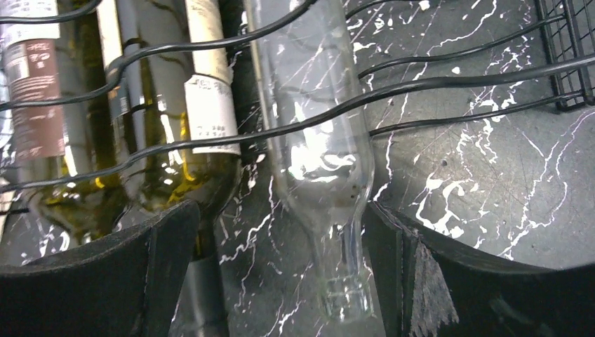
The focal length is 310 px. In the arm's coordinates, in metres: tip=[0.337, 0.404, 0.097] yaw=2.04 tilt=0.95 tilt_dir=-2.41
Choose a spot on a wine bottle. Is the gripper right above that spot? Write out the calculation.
Wine bottle: pixel (52, 54)
Where the gripper would land: (321, 198)
Offset right in the image ≈ -0.160 m
Offset up in the image ≈ 0.097 m
Image right, in the arm's axes = (cos(yaw), sin(yaw)) = (cos(2.04), sin(2.04)) = (-0.452, 0.892)
Image up, in the arm's axes = (-sin(yaw), cos(yaw)) = (-0.892, -0.452)
Move = offset right × image right + offset up × image up = -0.160 × (-0.452, 0.892) + 0.097 × (-0.892, -0.452) = (-0.014, -0.187) m
Goal = tip + move = (0.337, 0.404) + (-0.014, -0.187) = (0.323, 0.217) m
Distance to move = √((-0.014)² + (-0.187)²) = 0.188 m
Lined up (within 0.02 m)? 0.188 ≥ 0.02, so no
